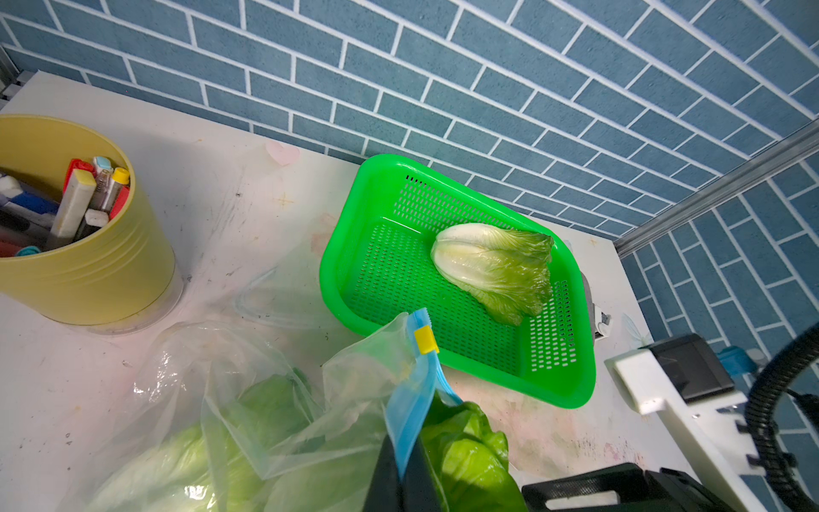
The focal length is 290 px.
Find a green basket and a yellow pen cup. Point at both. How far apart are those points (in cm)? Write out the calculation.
Green basket: pixel (382, 278), depth ≈ 43.1 cm
Yellow pen cup: pixel (106, 283), depth ≈ 22.3 cm
Offset across the image ≈ 20.1 cm
Depth offset = 43.1 - 22.3 = 20.8 cm
Straight-line distance = sqrt(offset across the image^2 + depth offset^2) = sqrt(20.1^2 + 20.8^2) = 28.9 cm
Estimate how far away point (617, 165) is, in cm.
54.6
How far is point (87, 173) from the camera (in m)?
0.21
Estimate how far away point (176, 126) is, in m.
0.42
